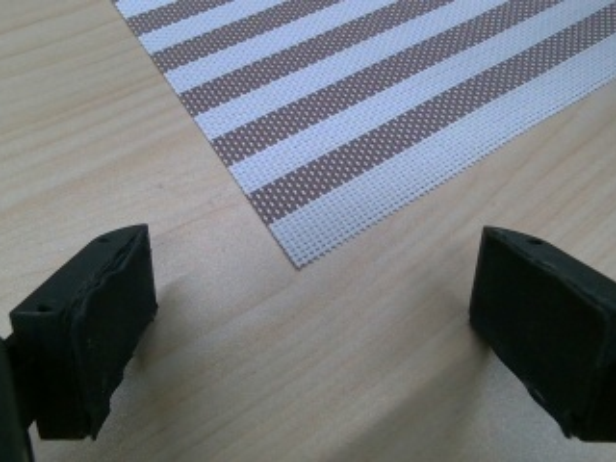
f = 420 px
- I'd like the distance from the camera to the point at (x=51, y=310). Use cm. Just the number.
= 5.8
- Estimate the camera's range to the point at (x=14, y=128). Use cm. Just the number.
= 12.2
- I want to know how far the point at (x=118, y=102) is from the camera. Use cm. Just the number.
= 12.9
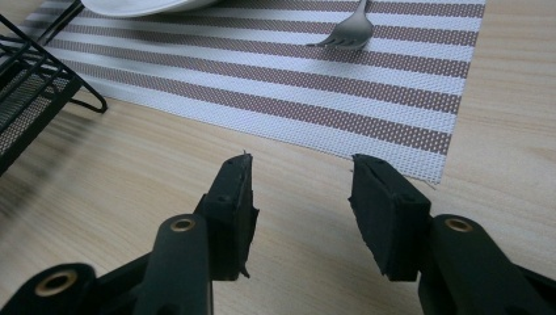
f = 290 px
- I'd like the distance from the camera to the point at (x=197, y=248). Use cm. Just the number.
= 6.0
- Estimate the camera's range to the point at (x=371, y=133). Use cm. Just the number.
= 13.9
- I want to know how far the point at (x=117, y=246) is from the camera. Use cm. Just the number.
= 14.6
